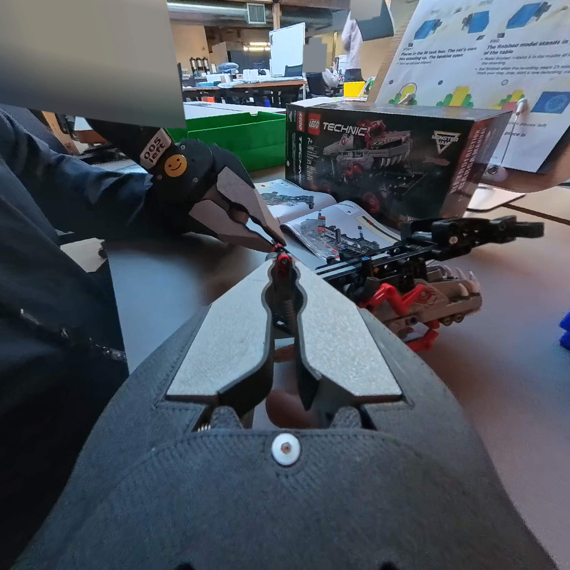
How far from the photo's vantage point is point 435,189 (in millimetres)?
294

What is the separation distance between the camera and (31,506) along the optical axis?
190mm

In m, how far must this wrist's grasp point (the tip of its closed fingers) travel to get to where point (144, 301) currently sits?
0.191

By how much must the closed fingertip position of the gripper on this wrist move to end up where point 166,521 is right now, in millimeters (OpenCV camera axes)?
(-20, 54, -112)

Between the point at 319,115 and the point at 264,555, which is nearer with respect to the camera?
the point at 264,555

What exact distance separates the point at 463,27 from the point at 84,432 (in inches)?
27.82

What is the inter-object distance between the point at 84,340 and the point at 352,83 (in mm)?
2843

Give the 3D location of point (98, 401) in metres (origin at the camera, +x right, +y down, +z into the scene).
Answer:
(-0.181, 0.113, 0.232)

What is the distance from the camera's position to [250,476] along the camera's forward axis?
4.6 centimetres

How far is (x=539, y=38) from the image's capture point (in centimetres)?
30.4

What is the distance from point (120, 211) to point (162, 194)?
135 millimetres

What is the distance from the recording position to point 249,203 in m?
0.236

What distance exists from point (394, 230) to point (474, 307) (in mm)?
219

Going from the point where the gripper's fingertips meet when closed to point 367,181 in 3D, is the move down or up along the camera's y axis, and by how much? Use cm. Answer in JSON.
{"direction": "up", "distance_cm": 14.4}

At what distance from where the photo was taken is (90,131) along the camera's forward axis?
2.555ft

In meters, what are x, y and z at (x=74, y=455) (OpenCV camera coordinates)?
(-0.191, 0.155, 0.217)

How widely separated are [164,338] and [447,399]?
0.734 ft

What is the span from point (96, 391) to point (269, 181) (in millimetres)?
473

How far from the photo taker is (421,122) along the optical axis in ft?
0.909

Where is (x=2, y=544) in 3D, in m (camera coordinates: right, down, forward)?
(-0.214, 0.196, 0.181)

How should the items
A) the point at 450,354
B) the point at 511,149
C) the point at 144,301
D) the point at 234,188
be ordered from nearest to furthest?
1. the point at 450,354
2. the point at 234,188
3. the point at 144,301
4. the point at 511,149

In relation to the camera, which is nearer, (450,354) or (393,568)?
(393,568)

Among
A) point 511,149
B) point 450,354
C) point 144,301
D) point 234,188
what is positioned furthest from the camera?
point 511,149

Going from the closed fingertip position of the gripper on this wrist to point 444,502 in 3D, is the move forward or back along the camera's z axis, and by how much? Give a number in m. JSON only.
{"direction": "back", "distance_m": 0.110}

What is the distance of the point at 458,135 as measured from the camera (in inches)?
10.00

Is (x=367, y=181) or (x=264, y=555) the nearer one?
(x=264, y=555)

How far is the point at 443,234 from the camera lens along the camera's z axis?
0.159 m
